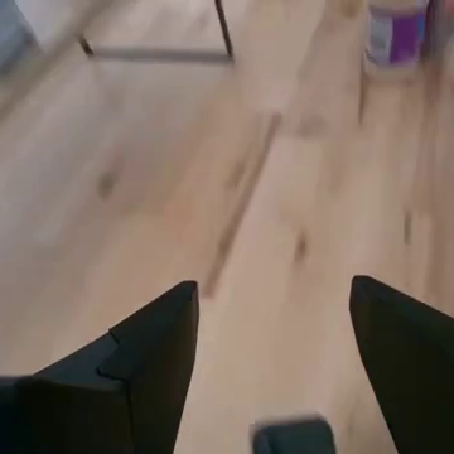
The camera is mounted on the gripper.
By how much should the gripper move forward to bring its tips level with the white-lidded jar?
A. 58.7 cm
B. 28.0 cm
B.
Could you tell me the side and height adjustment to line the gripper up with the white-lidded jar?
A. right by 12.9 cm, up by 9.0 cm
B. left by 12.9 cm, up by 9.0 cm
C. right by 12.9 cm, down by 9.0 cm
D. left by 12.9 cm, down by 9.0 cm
A.
